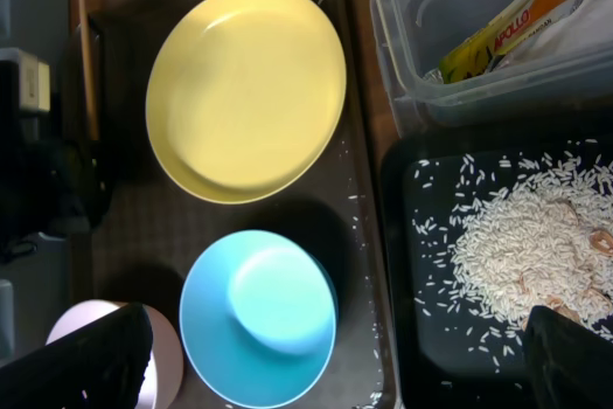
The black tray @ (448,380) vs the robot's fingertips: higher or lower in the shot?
lower
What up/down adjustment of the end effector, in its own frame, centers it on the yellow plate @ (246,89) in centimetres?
up: 2.2
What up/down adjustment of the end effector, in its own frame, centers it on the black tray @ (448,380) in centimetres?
down: 15.2
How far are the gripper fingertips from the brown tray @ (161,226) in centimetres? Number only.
29.1
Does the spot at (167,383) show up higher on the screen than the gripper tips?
no
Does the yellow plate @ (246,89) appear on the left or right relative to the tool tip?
left
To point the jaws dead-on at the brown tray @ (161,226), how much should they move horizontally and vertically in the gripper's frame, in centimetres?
left: 15.6, down: 9.3
